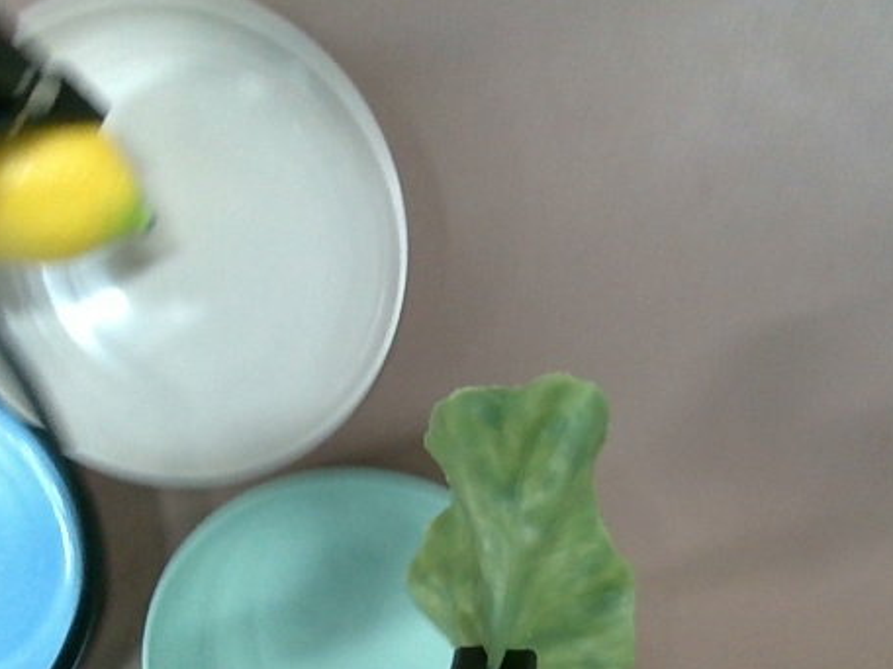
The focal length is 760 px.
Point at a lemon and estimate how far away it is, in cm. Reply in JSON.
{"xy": [46, 192], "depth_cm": 26.0}
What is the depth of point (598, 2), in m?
0.308
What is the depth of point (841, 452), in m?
0.340
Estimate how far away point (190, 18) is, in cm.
30.4
